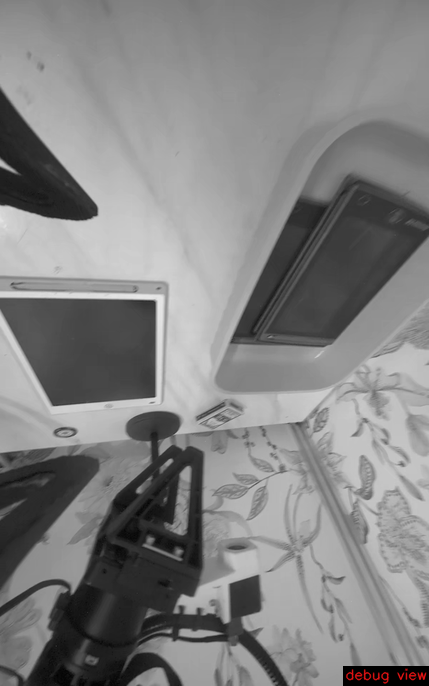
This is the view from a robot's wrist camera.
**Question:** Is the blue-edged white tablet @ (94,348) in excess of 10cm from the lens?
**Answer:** yes

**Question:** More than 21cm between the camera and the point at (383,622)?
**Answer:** yes

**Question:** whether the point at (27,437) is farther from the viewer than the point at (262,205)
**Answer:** yes

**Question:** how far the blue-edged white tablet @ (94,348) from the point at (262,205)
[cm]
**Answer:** 28.4cm

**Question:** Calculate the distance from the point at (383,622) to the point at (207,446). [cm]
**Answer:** 49.2cm

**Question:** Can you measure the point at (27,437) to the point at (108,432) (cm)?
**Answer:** 14.2cm

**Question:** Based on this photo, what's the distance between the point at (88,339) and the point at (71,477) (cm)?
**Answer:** 29.3cm

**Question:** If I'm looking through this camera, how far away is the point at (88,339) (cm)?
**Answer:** 34.2cm

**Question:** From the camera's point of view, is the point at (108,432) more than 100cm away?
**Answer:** no

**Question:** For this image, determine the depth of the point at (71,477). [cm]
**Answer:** 8.1cm

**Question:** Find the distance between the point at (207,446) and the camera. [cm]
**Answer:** 69.6cm

